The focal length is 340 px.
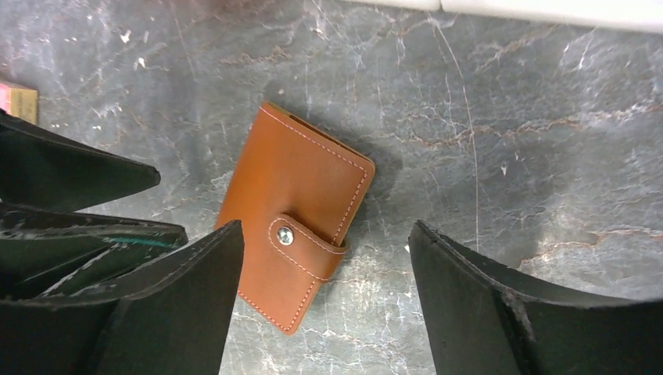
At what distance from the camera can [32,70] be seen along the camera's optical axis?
30.3 cm

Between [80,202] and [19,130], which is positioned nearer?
[19,130]

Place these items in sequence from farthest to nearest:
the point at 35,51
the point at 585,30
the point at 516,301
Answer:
the point at 35,51, the point at 585,30, the point at 516,301

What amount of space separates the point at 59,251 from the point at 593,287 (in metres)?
0.22

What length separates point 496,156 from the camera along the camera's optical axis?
146mm

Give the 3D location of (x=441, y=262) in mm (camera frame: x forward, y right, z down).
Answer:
(108, 36, 24)

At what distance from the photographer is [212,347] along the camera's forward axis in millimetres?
109

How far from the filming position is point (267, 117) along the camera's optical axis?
174mm

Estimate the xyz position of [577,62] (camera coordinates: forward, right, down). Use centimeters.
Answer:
(13.0, 9.6, -4.9)

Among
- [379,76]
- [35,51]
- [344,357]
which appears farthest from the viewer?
[35,51]

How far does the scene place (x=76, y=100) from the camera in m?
0.28

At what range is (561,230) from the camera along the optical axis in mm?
138

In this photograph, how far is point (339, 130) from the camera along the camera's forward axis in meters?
0.18

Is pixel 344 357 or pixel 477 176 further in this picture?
pixel 344 357

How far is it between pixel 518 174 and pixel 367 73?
84 millimetres

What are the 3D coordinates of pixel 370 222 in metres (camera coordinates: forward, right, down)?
(0.175, 0.021, 0.017)

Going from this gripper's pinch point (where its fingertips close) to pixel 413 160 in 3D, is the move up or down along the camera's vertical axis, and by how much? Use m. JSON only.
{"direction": "up", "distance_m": 0.030}

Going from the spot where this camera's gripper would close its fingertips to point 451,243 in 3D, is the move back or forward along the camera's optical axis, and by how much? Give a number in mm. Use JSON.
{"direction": "back", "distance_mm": 36}

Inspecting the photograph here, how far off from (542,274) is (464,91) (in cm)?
8.6

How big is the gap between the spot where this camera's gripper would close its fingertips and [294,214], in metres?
0.03

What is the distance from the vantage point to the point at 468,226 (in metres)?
0.15

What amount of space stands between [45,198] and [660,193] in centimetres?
29.3

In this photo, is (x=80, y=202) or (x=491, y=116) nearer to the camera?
(x=491, y=116)

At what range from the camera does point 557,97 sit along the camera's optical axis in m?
0.13

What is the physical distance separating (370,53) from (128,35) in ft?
0.61

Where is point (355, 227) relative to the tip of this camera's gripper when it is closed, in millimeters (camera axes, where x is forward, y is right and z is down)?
(30, 15, 4)
